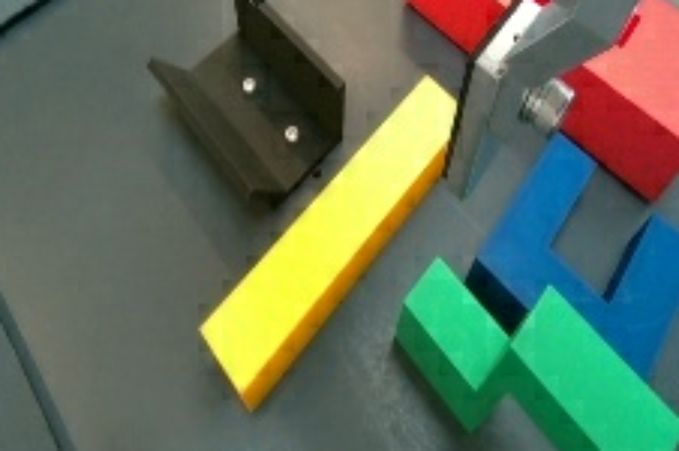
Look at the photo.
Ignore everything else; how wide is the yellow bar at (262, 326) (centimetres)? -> 5.1 centimetres
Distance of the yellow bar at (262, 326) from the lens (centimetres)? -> 25.9 centimetres
